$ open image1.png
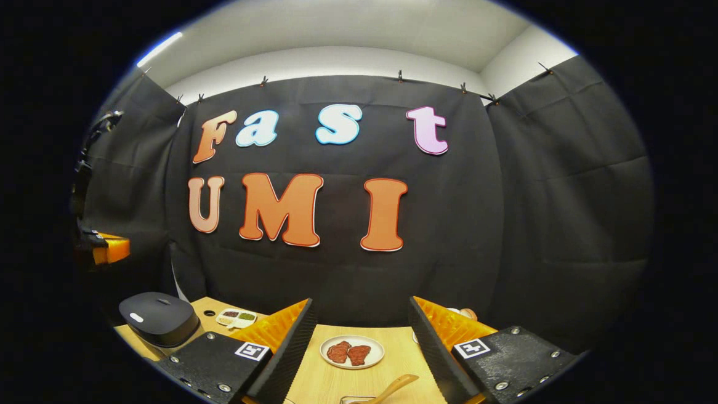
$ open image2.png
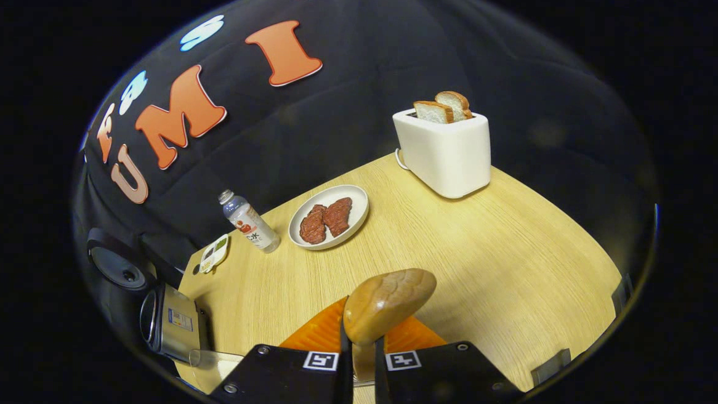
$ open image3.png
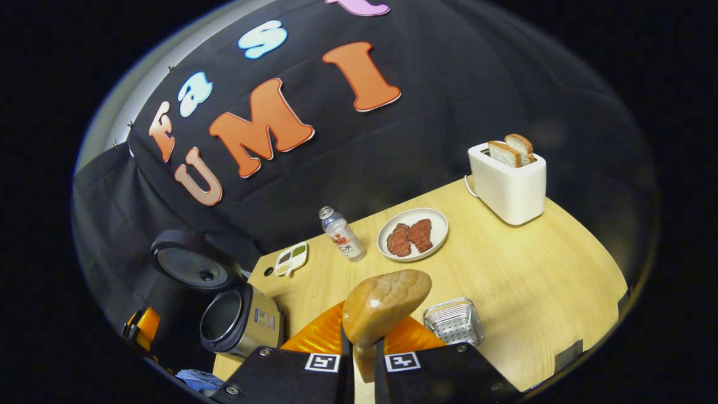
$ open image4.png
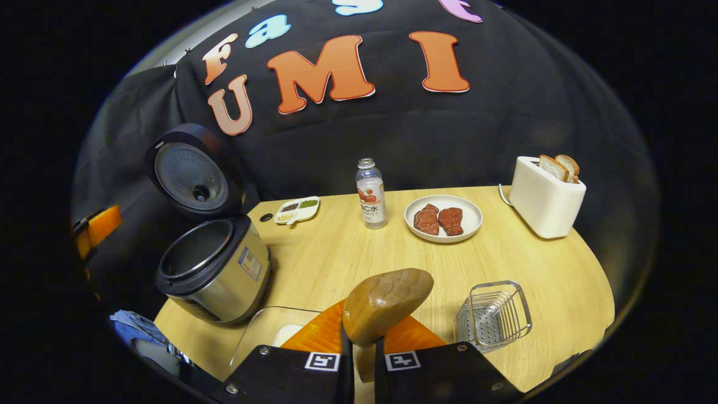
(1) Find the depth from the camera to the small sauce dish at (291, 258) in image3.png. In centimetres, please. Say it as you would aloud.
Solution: seventy-one centimetres
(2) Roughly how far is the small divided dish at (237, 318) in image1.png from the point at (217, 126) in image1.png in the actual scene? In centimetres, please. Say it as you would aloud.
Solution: one hundred eight centimetres
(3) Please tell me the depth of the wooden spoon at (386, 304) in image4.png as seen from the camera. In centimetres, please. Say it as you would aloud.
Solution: seven centimetres
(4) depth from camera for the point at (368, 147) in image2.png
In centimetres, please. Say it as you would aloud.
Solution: sixty-five centimetres
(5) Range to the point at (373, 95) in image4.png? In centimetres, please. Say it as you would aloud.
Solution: fifty-seven centimetres
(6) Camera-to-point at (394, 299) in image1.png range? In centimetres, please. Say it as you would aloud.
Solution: seventy-two centimetres
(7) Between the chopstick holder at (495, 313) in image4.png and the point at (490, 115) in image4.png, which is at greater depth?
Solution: the point at (490, 115) in image4.png
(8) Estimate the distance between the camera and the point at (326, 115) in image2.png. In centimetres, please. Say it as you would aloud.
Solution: fifty-six centimetres
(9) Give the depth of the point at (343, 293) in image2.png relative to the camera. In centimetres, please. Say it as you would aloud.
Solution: twenty-nine centimetres
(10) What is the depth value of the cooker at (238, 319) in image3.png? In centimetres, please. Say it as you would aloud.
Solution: thirty centimetres
